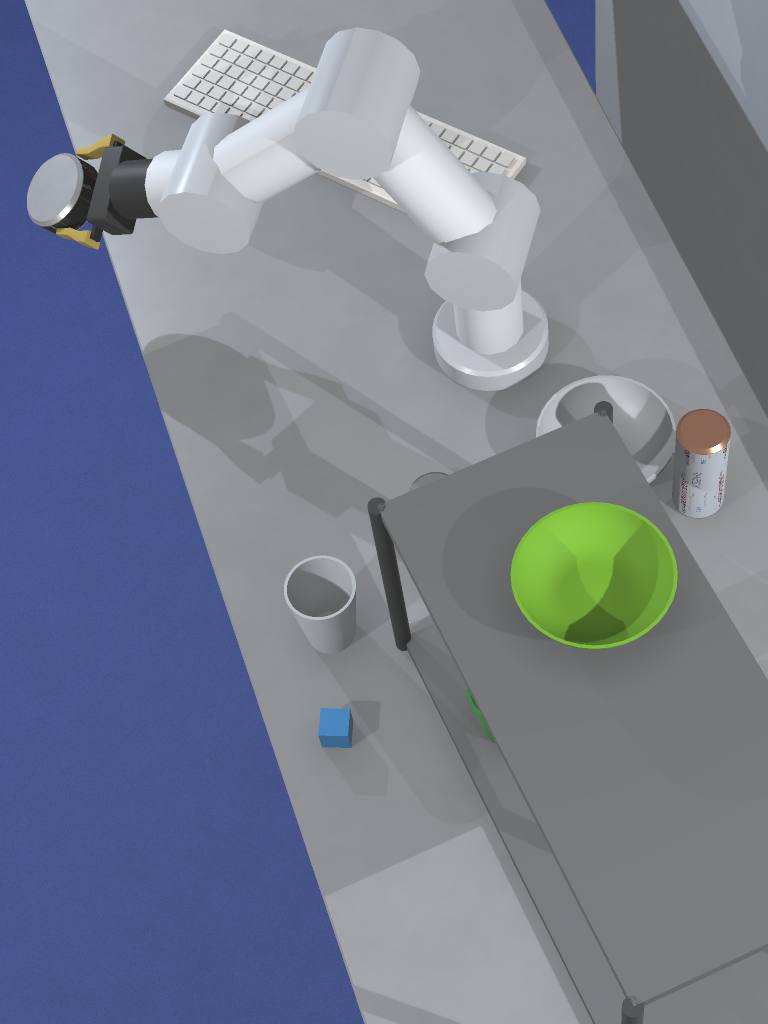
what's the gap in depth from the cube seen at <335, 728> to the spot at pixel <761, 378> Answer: Approx. 0.90 m.
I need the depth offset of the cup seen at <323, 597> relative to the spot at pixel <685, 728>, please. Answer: Approx. 0.38 m.
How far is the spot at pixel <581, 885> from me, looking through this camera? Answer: Approx. 1.51 m.
